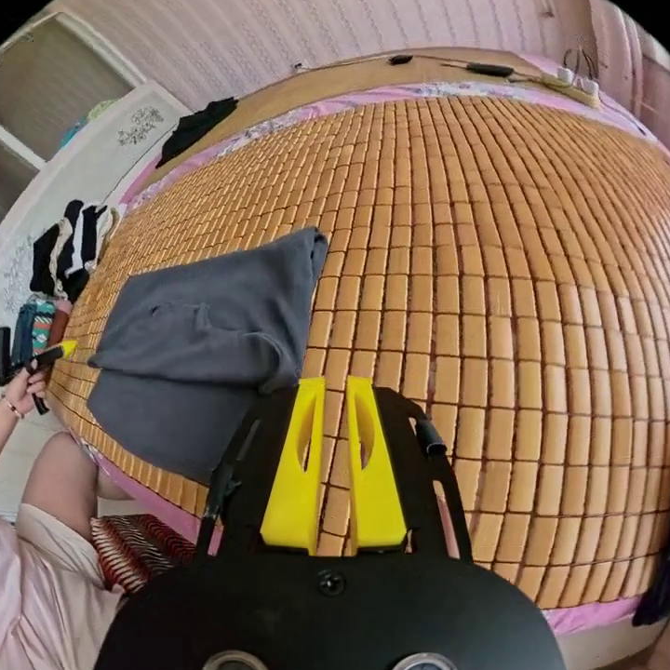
* **camera distance difference point column 168, row 294 vs point column 536, row 380:** 9.2 inches
* **point column 277, row 246 distance from lens:** 12.4 inches
* **point column 516, row 566 distance from lens:** 4.8 inches
* **viewer distance to point column 254, row 341:** 11.1 inches
* **point column 254, row 341 → point column 168, row 294 length:** 10.3 inches
* **how much farther point column 326, row 154 is than point column 399, row 236:** 6.0 inches
